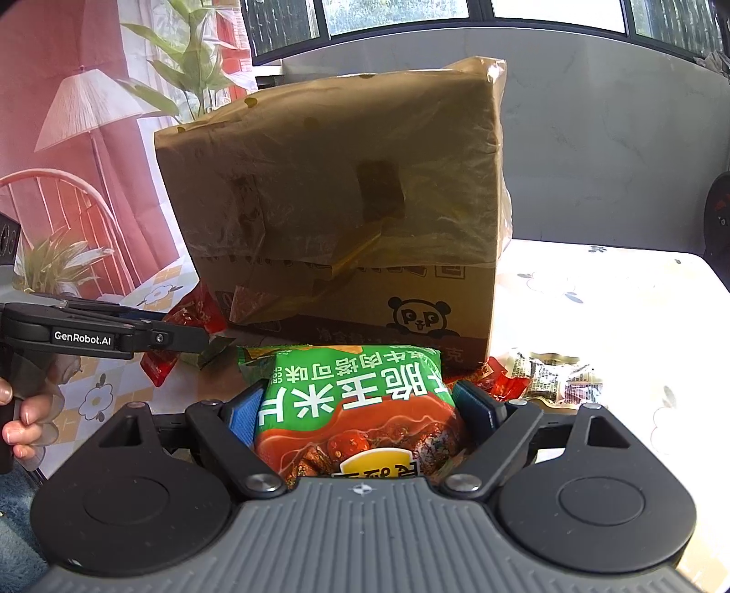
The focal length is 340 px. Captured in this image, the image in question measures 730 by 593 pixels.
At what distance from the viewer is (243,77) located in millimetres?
701

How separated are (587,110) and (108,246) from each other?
5.393ft

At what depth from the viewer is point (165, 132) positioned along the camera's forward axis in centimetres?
24.3

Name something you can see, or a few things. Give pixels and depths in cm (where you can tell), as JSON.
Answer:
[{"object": "red pouch", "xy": [194, 319]}, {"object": "clear dark-printed packet", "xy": [552, 374]}, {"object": "box", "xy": [338, 215], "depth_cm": 22.3}, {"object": "green corn-chip bag", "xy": [356, 402], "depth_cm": 11.0}]

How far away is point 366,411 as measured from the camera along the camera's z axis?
10.6cm

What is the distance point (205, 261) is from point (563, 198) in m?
1.496

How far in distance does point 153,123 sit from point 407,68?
1.072 meters

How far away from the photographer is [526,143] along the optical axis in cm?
120.5

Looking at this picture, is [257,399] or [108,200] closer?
[257,399]

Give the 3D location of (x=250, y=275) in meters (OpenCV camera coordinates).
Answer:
(-0.098, -0.023, 0.289)

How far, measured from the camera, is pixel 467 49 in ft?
3.423

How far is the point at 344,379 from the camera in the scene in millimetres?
119

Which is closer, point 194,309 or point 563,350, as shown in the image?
point 194,309

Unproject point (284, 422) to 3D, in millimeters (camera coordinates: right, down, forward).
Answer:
(-25, 39, 104)

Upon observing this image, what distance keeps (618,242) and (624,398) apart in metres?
1.555

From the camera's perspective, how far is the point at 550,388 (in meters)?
0.226

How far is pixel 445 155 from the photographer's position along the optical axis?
0.568ft

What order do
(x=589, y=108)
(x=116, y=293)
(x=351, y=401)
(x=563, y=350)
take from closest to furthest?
(x=351, y=401) < (x=563, y=350) < (x=116, y=293) < (x=589, y=108)
